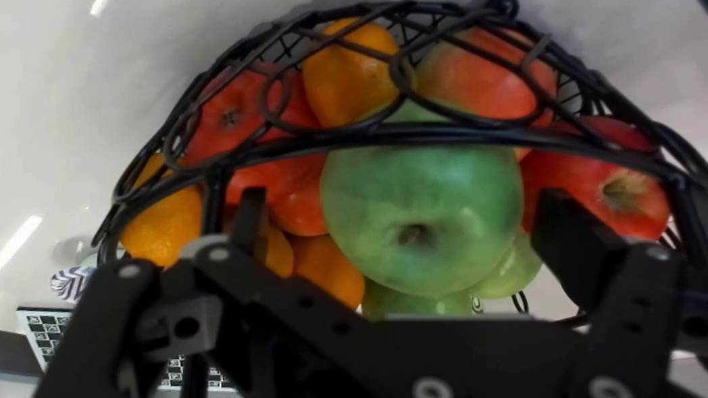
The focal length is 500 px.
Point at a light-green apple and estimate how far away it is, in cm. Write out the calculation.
Location: (421, 216)
Opposite edges: (326, 223), (520, 219)
Size in pixels = √((520 − 326)² + (223 − 219)²) = 194 px
Physical size ≈ 6.5 cm
Distance from the camera = focal length × physical size / size in pixels = 500 × 6.5 / 194 = 16.8 cm
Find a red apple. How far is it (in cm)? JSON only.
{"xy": [627, 189], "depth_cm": 21.7}
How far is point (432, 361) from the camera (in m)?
0.08
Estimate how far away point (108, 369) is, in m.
0.08
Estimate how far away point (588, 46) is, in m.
0.26
